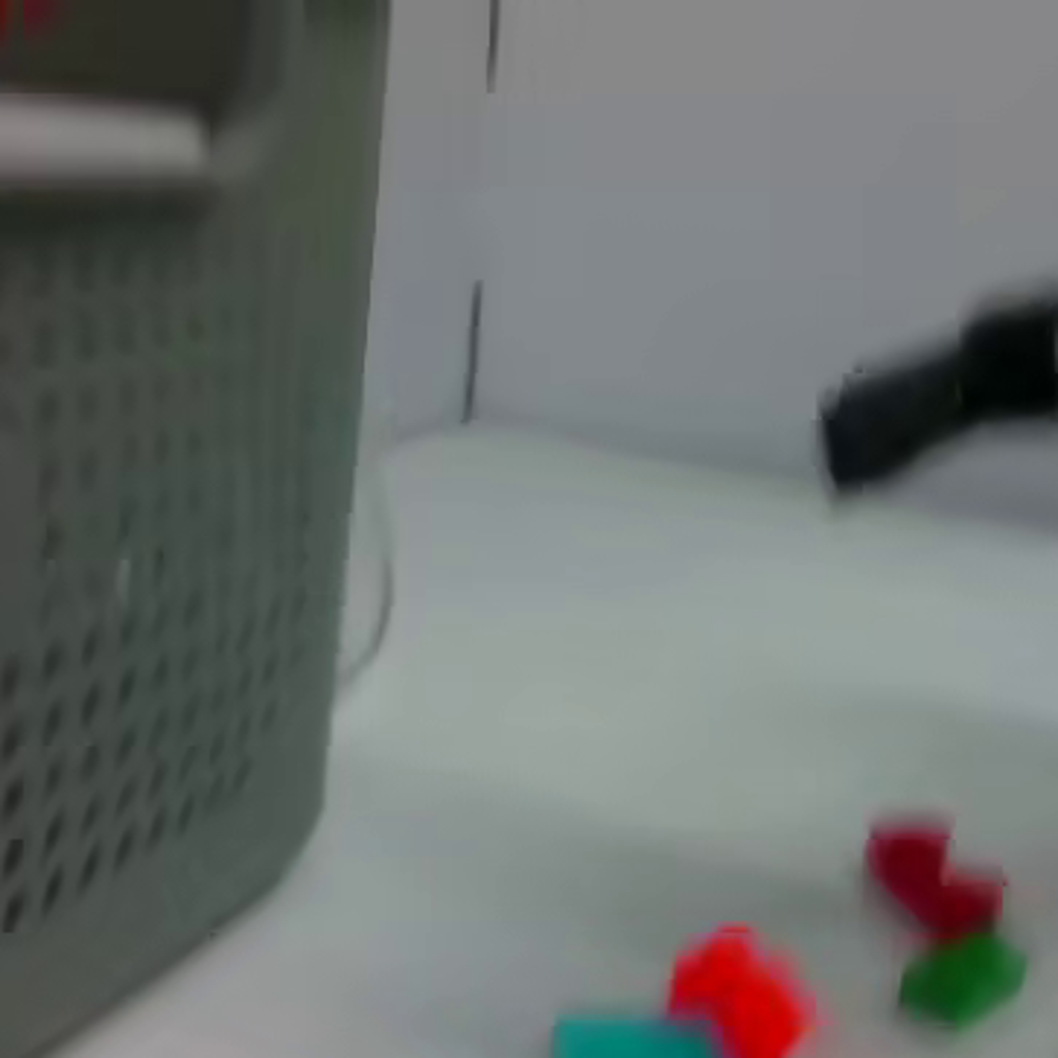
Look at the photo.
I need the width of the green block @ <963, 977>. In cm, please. Approximately 1.7 cm.
